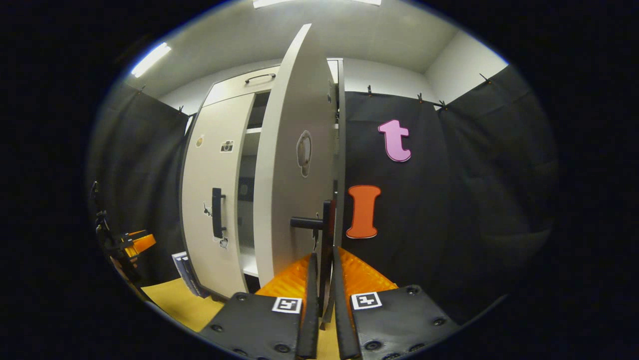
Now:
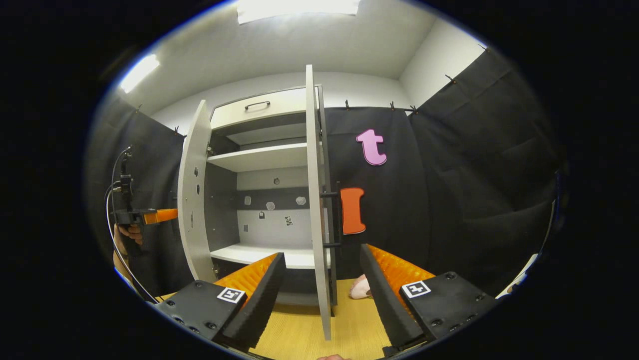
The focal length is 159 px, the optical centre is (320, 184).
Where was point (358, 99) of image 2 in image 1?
[382, 87]
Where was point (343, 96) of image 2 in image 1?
[366, 82]
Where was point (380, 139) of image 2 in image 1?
[405, 132]
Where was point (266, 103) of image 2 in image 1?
[271, 75]
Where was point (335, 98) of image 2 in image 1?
[357, 83]
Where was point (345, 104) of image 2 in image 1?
[368, 89]
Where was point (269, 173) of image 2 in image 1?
hidden
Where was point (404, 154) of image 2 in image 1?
[429, 153]
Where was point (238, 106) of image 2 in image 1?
[238, 80]
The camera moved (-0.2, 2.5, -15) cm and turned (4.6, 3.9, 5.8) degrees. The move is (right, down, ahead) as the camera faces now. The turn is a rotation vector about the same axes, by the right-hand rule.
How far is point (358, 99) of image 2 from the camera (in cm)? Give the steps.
Match in image 1: (382, 87)
Lens distortion: too large to triangulate
Depth ≈ 181.7 cm
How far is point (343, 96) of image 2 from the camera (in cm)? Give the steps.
Match in image 1: (366, 82)
Lens distortion: too large to triangulate
Depth ≈ 182.7 cm
